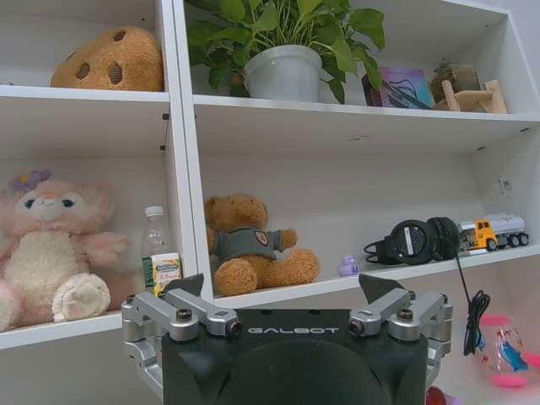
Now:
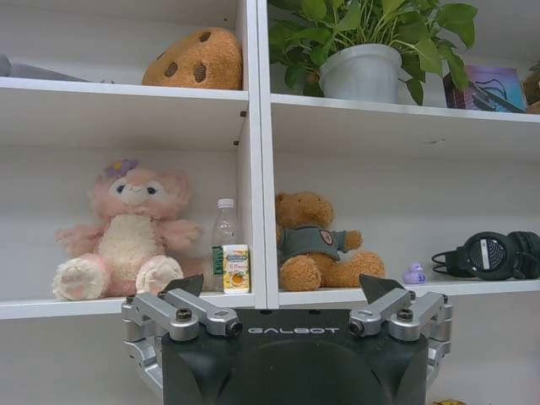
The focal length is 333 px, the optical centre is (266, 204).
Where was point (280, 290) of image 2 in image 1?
[215, 296]
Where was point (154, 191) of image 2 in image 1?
[71, 203]
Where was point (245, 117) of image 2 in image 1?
[168, 120]
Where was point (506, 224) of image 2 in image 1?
[426, 211]
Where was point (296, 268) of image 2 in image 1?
[231, 272]
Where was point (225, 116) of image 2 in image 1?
[148, 119]
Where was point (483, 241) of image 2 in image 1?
[406, 229]
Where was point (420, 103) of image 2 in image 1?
[342, 102]
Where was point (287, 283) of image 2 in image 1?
[222, 288]
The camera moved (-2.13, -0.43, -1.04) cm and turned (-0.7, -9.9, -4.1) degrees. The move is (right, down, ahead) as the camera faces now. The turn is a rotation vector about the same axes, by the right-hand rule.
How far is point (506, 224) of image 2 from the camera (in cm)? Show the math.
Same point in image 1: (426, 211)
Lens distortion: small
Without the rotation = (426, 211) rotated by (0.7, 9.9, 4.1) degrees = (503, 222)
Disparity in x = 503 - 506 = -3 px, too small to triangulate
Depth by eye ≈ 91.5 cm
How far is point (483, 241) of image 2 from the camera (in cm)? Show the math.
Same point in image 1: (406, 229)
Lens distortion: small
Without the rotation = (406, 229) rotated by (0.7, 9.9, 4.1) degrees = (477, 240)
Disparity in x = 477 - 483 = -6 px, too small to triangulate
Depth by eye ≈ 67.3 cm
